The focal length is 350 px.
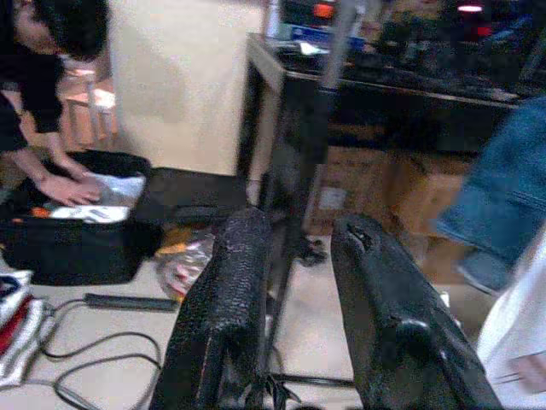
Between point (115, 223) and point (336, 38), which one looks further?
point (115, 223)

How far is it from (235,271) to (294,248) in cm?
57.0

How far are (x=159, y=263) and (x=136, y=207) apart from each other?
0.191 meters

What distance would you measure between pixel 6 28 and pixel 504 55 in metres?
1.328

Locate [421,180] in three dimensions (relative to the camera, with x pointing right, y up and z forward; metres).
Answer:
(0.474, 0.077, 1.139)

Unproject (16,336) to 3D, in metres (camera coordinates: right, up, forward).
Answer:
(-0.649, -0.328, 0.858)

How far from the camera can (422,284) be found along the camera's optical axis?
6.5cm

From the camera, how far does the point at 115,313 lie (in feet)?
3.392

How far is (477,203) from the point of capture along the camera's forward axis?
636mm

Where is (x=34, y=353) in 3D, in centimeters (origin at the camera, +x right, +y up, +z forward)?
(-62.5, -38.3, 88.7)

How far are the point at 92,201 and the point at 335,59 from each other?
1006 millimetres

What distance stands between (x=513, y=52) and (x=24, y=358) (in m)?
1.460

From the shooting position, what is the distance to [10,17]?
35.42 inches

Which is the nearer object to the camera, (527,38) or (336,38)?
(336,38)

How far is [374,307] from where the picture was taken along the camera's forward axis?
6.5 centimetres

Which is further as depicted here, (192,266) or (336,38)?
(192,266)

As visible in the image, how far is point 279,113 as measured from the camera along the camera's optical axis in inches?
34.65

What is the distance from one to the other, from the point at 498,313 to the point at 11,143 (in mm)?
1153

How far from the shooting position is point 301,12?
1190mm

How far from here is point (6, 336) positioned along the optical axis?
0.831 metres

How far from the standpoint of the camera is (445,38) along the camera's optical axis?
1069mm
